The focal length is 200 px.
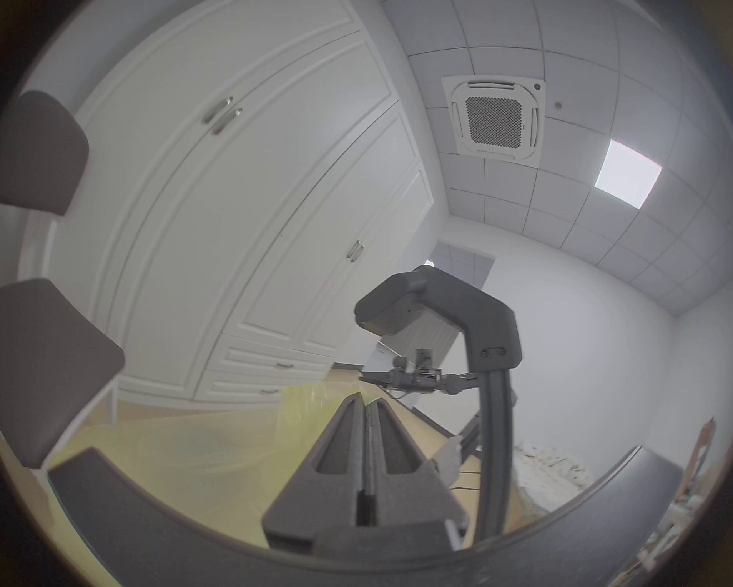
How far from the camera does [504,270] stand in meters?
2.228

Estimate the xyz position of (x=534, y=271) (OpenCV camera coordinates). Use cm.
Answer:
(208.7, -27.9, 201.6)

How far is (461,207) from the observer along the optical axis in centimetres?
258.7

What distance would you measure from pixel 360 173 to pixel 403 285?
0.772 m

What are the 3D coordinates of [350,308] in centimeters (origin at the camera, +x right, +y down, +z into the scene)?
(-9.6, 8.8, 118.6)

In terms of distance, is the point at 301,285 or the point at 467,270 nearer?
the point at 301,285

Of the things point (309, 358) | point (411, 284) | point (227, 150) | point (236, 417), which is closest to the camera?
point (411, 284)

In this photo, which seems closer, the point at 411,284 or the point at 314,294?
the point at 411,284

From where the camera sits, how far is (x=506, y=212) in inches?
82.31

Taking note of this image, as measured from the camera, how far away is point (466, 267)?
4.040 metres

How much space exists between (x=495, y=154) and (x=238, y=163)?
2177 mm

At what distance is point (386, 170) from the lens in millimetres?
906

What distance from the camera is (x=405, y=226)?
4.039 ft

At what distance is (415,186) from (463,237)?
1.904m

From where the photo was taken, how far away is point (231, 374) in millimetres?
742

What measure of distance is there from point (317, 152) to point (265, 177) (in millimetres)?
218

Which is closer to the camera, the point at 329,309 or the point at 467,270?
the point at 329,309

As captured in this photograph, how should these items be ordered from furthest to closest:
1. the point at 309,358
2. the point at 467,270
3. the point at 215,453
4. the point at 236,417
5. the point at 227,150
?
the point at 467,270
the point at 309,358
the point at 236,417
the point at 215,453
the point at 227,150

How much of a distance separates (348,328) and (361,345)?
145.2 centimetres

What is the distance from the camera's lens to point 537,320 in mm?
1841

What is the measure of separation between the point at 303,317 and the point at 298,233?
1.341 feet

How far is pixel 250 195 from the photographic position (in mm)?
542

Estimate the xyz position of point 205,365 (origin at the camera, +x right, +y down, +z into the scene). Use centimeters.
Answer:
(-64.4, 28.6, 63.5)
